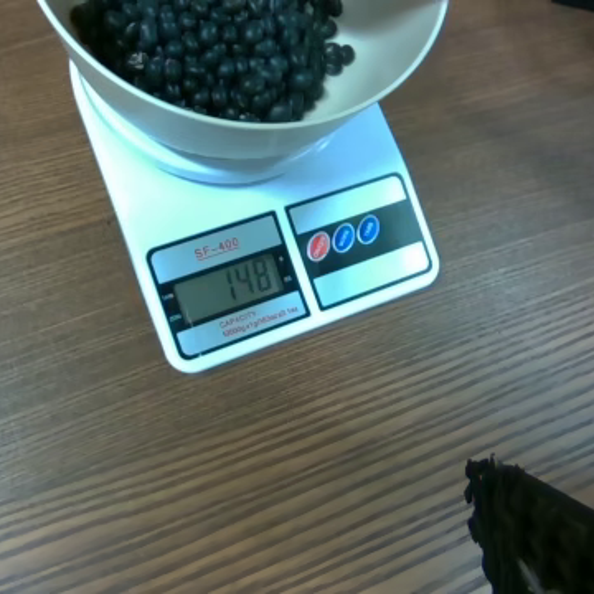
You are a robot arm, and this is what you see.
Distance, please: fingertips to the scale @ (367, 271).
About 19.8 cm.

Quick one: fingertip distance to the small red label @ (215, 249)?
It measures 17.4 cm.

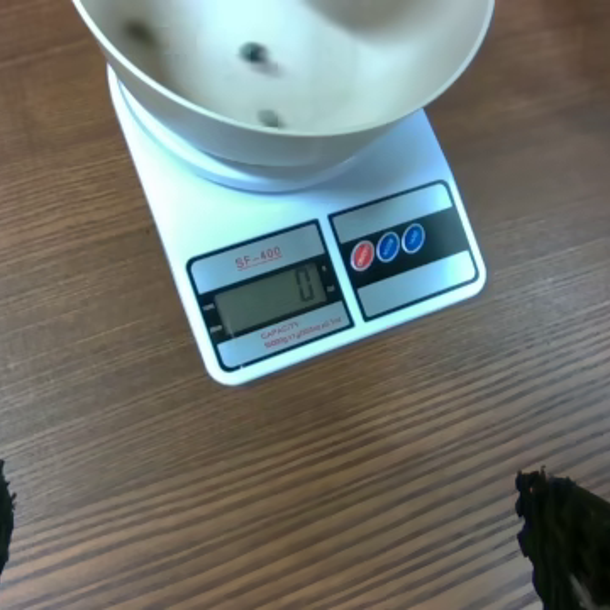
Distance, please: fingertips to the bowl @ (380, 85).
About 22.4 cm.

